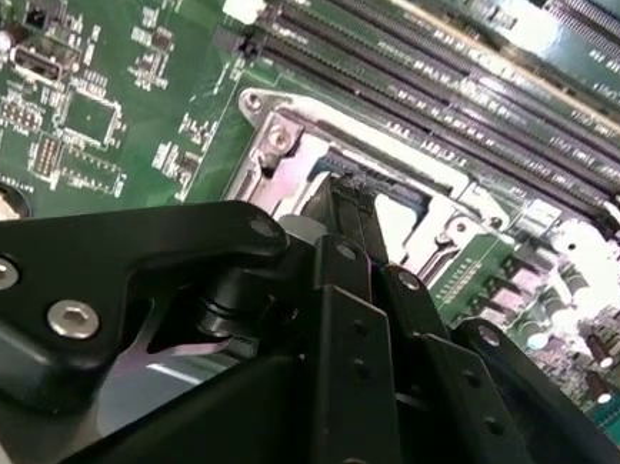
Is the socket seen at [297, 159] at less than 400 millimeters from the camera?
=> yes
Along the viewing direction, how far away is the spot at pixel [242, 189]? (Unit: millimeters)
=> approximately 193 millimeters
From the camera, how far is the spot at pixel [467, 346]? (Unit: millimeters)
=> approximately 116 millimeters
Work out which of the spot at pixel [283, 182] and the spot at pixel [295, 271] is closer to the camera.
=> the spot at pixel [295, 271]
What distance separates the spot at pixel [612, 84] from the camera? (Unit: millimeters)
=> approximately 176 millimeters
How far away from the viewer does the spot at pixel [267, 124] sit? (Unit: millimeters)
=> approximately 179 millimeters
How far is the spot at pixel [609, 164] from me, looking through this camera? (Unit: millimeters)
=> approximately 185 millimeters
